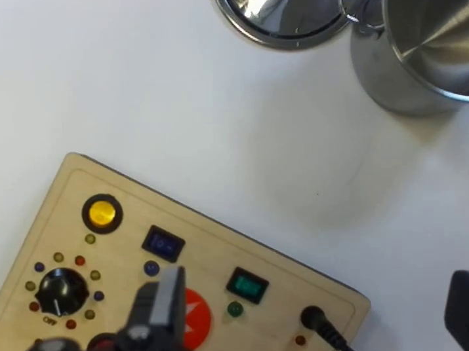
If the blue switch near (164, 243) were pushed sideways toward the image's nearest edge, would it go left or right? Left
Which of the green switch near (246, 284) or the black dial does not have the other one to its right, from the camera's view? The green switch
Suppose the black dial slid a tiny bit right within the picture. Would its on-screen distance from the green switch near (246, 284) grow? No
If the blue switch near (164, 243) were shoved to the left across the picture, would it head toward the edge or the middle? The edge
